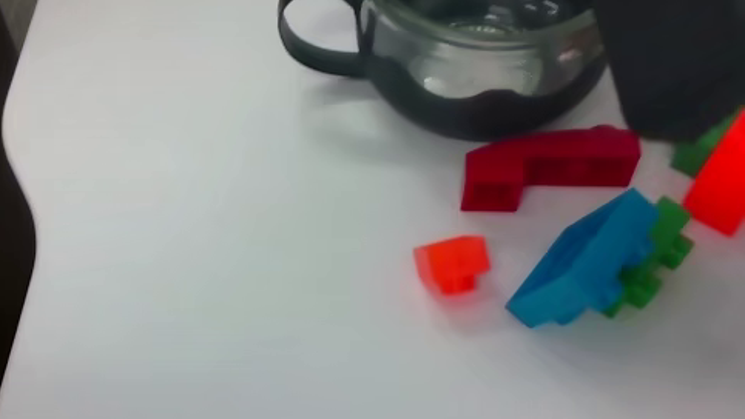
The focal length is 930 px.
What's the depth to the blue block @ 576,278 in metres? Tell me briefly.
In camera coordinates, the blue block @ 576,278 has a depth of 0.224 metres.
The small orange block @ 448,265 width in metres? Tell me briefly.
Width-wise, the small orange block @ 448,265 comes in at 0.018 metres.
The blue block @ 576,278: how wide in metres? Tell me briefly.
The blue block @ 576,278 is approximately 0.038 metres in width.
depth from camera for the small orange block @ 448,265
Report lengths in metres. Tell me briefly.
The small orange block @ 448,265 appears at a camera distance of 0.244 metres.
